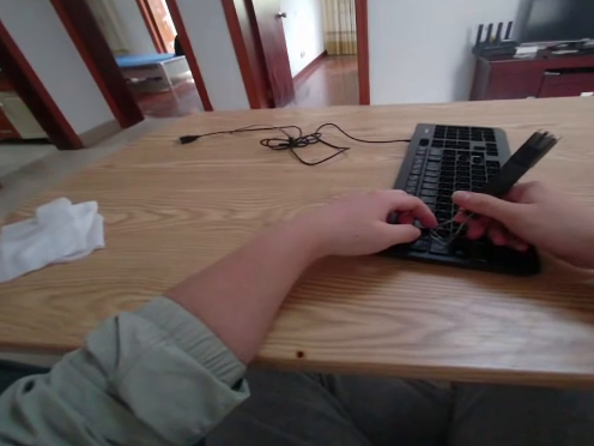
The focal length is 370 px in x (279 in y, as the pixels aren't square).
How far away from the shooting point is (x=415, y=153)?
1.662ft

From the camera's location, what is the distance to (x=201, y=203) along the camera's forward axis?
0.49 m

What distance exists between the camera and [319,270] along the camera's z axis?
0.35 metres

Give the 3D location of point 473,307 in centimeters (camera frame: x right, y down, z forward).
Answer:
(14.1, 8.8, 29.1)

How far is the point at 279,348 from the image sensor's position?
28.6 cm

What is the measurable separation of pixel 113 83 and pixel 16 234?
9.817 feet

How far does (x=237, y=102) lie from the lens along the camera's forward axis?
8.652 ft

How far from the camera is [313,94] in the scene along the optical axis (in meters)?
4.82

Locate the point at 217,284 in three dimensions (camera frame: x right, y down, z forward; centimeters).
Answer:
(-5.3, 5.5, 26.4)

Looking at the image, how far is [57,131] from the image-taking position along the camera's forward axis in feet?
8.89

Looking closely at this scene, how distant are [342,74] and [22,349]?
6.22 meters

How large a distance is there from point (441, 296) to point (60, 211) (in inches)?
18.40

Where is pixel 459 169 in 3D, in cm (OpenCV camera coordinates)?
(21.4, -9.2, 46.1)

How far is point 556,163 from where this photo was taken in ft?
1.55

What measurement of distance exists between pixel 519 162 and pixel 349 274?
195mm

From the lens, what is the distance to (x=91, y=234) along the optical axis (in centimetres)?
45.0
